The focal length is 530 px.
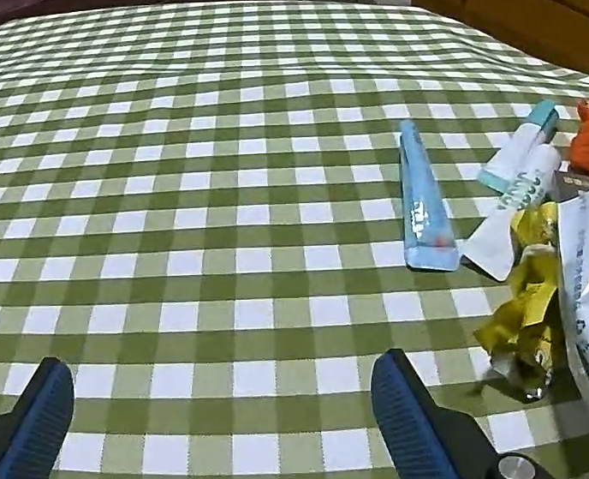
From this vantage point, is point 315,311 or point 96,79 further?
point 96,79

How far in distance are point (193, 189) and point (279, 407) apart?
119 mm

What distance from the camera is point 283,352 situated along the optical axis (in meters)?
0.180

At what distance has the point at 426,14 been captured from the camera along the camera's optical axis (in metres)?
0.468

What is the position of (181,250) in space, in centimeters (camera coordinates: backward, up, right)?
(-21.5, -0.5, -4.7)

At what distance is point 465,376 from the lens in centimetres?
17.3

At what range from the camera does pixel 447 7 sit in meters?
1.893

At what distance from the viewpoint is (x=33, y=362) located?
173mm

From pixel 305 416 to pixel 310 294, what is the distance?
51mm

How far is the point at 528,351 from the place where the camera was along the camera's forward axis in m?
0.168

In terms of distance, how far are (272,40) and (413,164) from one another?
0.221m

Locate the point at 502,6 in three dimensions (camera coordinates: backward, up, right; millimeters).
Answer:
(-1658, 821, 774)

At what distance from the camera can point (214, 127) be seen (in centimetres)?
28.3

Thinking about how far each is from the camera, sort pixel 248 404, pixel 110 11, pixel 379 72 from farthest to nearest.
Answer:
1. pixel 110 11
2. pixel 379 72
3. pixel 248 404

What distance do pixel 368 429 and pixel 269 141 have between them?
0.164 metres

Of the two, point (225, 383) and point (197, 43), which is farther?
point (197, 43)

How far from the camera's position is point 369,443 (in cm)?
15.6

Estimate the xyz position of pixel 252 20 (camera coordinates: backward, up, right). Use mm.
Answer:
(-451, 200, -35)

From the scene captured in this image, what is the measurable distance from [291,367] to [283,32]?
0.332m

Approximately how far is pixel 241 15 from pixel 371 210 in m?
0.311

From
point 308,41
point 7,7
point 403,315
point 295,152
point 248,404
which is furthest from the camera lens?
point 7,7

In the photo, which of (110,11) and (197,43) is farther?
(110,11)

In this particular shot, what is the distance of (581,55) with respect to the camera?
145.8 centimetres
